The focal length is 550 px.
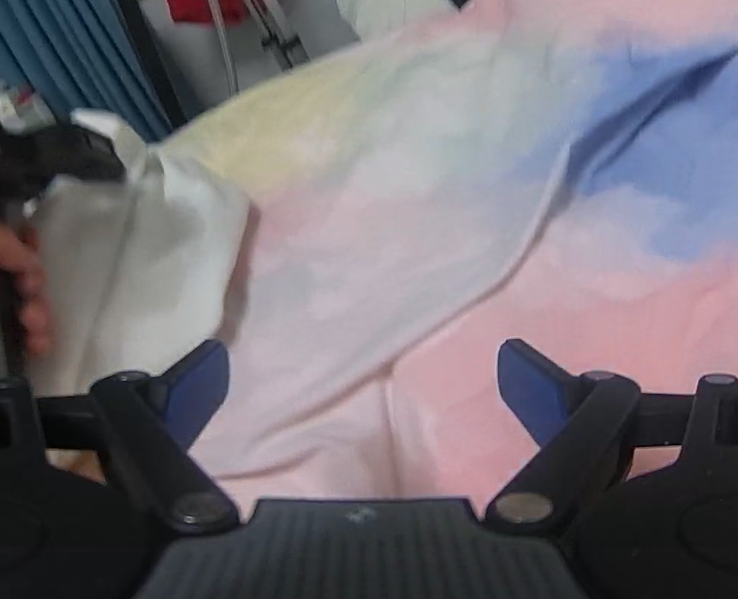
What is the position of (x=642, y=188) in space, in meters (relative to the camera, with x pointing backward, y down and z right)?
(-0.284, -0.060, 0.156)

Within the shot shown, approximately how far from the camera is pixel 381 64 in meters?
0.542

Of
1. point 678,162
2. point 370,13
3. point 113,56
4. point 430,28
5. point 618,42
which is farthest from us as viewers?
point 113,56

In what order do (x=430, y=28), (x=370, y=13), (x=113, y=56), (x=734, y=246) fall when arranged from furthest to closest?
1. (x=113, y=56)
2. (x=370, y=13)
3. (x=430, y=28)
4. (x=734, y=246)

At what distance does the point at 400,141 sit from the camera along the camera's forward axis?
0.439 meters

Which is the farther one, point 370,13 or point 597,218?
point 370,13

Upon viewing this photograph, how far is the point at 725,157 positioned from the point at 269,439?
0.989 ft

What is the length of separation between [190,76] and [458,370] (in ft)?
5.626

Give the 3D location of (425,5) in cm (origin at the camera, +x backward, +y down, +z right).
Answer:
(-97.9, -57.5, 11.2)

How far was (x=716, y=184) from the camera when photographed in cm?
26.5

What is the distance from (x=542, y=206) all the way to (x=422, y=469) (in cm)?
16.0

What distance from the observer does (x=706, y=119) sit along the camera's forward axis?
296 mm

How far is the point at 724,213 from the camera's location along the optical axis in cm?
25.2

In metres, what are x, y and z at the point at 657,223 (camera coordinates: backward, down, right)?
(-0.265, -0.037, 0.154)

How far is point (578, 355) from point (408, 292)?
10.6 centimetres

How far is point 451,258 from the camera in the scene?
1.033 feet

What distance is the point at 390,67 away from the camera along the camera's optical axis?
52.8 cm

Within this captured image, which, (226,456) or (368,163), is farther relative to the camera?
(368,163)

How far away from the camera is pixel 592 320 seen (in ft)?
0.807

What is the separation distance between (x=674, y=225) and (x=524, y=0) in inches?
12.47

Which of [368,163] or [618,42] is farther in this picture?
[368,163]

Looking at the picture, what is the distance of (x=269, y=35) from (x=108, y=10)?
58.7 cm

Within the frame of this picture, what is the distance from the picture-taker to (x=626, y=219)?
27.5 cm
